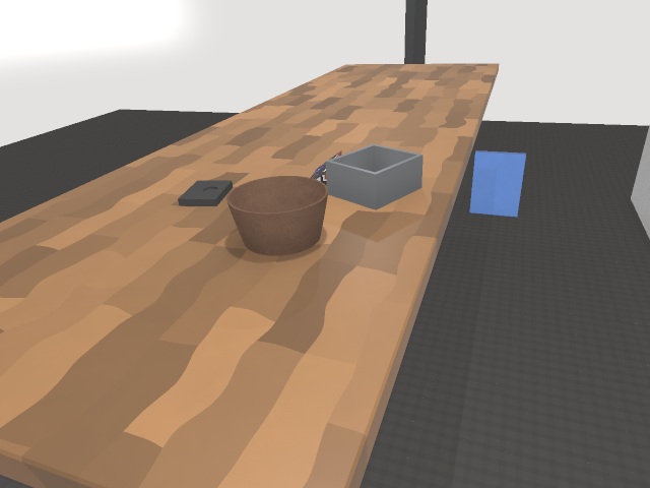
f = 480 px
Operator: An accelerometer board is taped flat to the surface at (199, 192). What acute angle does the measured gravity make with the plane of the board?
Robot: 88°
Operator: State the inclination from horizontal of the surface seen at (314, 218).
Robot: 78°
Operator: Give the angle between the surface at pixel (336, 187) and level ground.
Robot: 90°
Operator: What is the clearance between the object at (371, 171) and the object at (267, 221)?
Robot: 7.2 centimeters
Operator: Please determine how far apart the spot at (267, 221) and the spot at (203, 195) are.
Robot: 21.0 centimeters
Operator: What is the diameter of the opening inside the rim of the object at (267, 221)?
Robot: 10.9 centimeters
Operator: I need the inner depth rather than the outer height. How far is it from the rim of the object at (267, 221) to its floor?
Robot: 4.7 centimeters
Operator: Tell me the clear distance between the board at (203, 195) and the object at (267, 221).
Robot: 9.4 centimeters
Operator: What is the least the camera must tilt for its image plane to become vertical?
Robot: 28°
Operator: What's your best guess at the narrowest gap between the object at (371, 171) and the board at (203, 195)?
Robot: 14.7 centimeters
